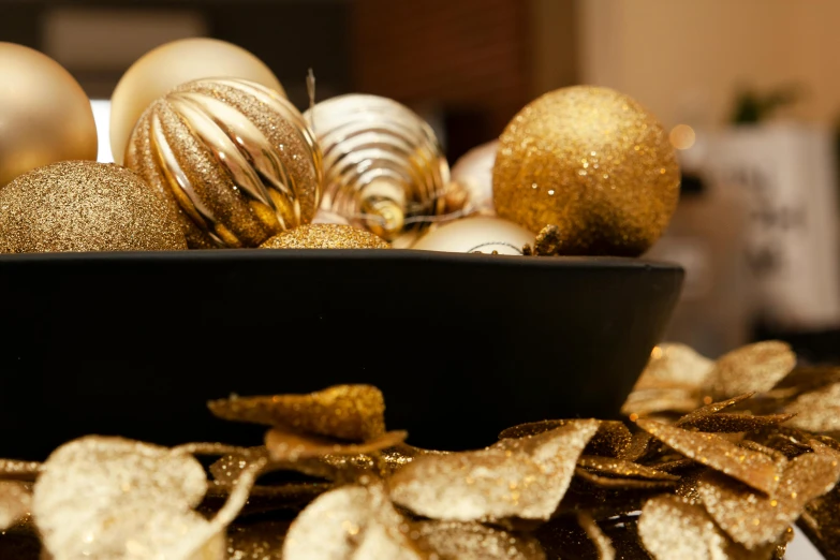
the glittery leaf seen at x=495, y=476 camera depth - 12.6 inches
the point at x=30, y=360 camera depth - 13.2 inches
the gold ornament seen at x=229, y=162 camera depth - 15.8 inches
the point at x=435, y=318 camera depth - 13.5 inches
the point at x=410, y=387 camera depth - 13.9 inches
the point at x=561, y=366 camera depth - 14.5 inches
